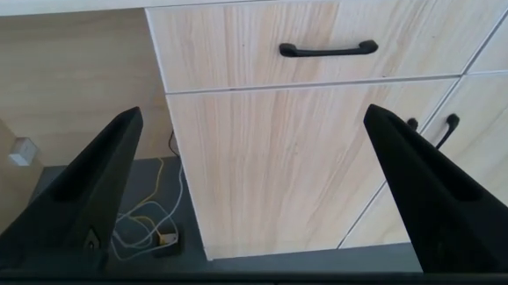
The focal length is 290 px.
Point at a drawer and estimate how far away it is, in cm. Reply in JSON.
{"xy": [216, 40], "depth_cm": 33.8}
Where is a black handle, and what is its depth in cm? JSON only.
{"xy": [367, 48], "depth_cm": 36.1}
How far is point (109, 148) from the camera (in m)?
0.095
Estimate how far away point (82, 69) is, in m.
0.962
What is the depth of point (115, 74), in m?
0.992
